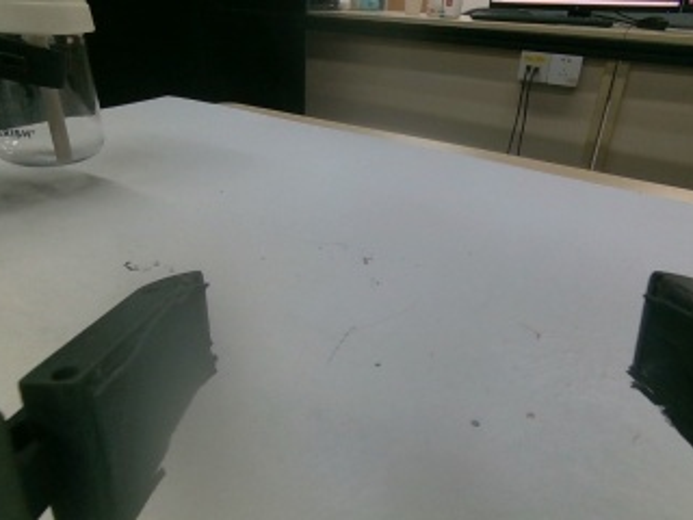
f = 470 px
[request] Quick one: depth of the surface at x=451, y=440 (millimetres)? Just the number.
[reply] 163
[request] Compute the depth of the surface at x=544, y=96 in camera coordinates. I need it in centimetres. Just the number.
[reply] 136.1
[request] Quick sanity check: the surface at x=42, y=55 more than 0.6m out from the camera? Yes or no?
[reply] no
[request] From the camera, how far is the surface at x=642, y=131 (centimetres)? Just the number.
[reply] 127.0
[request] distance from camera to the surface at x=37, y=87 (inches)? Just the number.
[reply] 11.8
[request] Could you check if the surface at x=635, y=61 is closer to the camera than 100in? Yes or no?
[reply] yes
